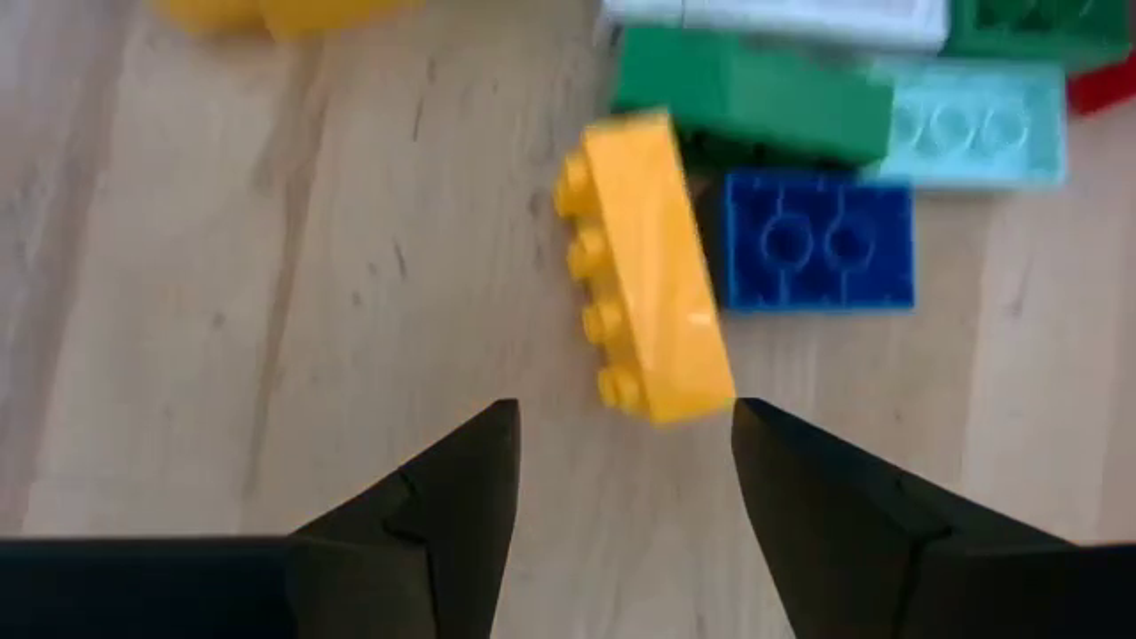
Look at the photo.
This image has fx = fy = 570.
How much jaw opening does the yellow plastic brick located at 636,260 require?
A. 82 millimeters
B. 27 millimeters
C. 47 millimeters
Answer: B
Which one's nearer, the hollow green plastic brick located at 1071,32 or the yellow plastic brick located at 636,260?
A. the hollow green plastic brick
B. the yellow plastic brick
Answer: B
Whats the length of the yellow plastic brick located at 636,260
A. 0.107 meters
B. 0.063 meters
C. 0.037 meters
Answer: B
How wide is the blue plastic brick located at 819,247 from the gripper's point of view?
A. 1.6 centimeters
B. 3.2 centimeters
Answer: B
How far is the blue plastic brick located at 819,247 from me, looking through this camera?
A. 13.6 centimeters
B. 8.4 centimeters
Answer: A
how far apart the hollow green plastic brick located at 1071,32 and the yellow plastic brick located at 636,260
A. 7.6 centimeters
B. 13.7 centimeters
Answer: B
